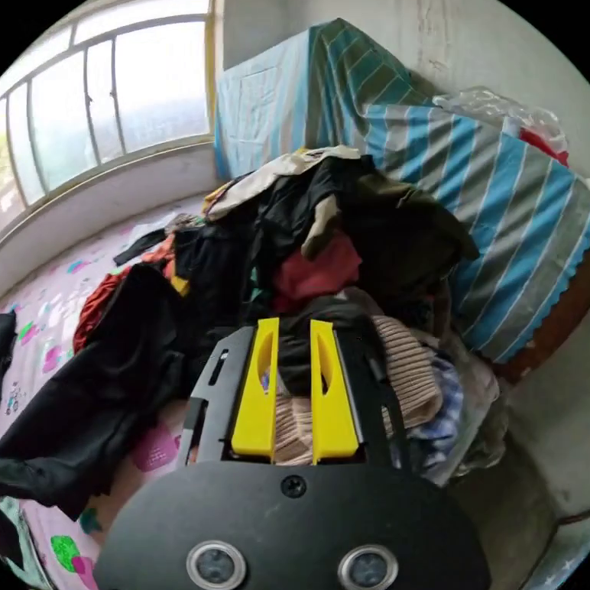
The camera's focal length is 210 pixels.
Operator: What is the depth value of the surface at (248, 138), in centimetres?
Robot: 119.7 cm.
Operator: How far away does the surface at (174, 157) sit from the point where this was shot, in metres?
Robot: 1.521 m.
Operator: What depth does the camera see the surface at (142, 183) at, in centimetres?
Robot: 148.1 cm.
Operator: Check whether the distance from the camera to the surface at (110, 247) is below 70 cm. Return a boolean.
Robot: False
